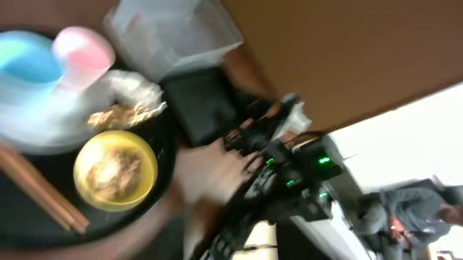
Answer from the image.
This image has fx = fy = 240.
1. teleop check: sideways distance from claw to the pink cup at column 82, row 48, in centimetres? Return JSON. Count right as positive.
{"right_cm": -23.3}
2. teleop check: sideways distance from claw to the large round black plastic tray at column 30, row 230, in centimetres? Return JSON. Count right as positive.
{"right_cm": -26.2}
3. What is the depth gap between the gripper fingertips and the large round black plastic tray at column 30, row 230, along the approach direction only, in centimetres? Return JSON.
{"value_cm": 14.3}
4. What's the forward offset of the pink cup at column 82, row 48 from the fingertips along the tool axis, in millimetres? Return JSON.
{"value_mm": 312}
